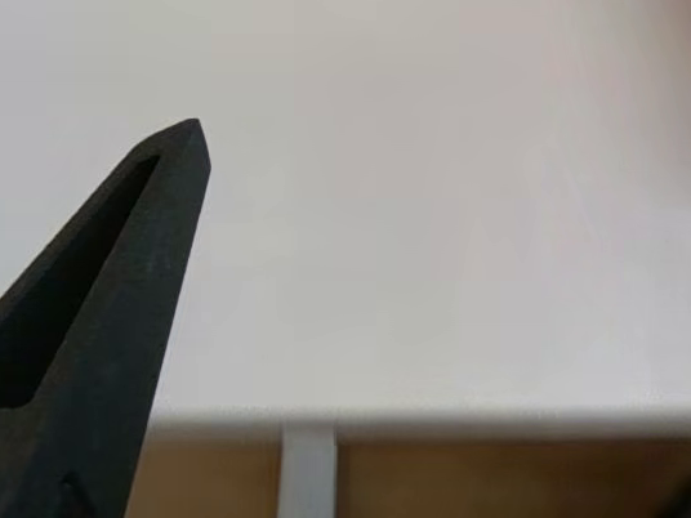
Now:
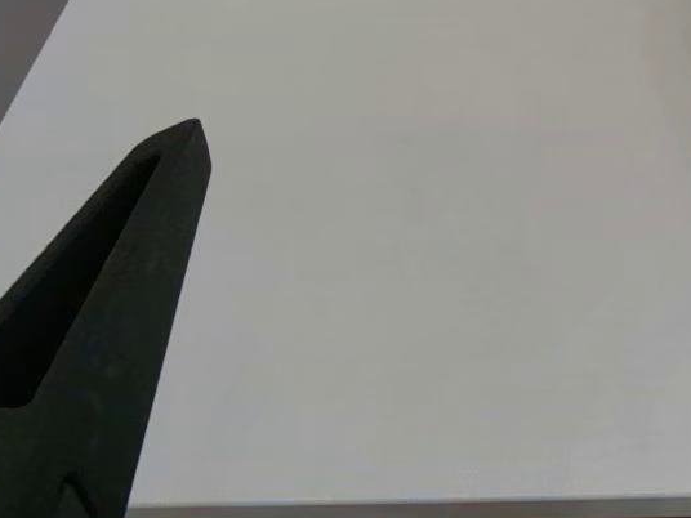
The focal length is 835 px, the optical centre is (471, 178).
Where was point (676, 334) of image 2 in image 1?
[574, 269]
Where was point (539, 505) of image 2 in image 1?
[444, 418]
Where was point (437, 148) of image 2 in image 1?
[360, 86]
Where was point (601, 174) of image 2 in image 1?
[514, 119]
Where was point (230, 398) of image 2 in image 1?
hidden
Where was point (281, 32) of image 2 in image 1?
out of view
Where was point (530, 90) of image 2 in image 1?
[451, 34]
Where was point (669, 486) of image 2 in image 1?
[561, 402]
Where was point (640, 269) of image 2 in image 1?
[545, 209]
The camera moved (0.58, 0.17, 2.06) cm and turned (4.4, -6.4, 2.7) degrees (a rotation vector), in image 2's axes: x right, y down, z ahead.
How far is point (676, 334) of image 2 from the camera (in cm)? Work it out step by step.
Same point in image 1: (574, 269)
Lens distortion: small
Without the rotation = (574, 269) rotated by (-4.4, 6.4, -2.7) degrees = (678, 330)
Shift in y = 330 - 334 = -4 px, too small to triangulate
Depth ≈ 31.5 cm
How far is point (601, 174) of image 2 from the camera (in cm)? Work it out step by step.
Same point in image 1: (514, 119)
Lens distortion: small
Without the rotation = (514, 119) rotated by (-4.4, 6.4, -2.7) degrees = (607, 179)
Shift in x = 607 - 601 = 6 px, too small to triangulate
Depth ≈ 37.3 cm
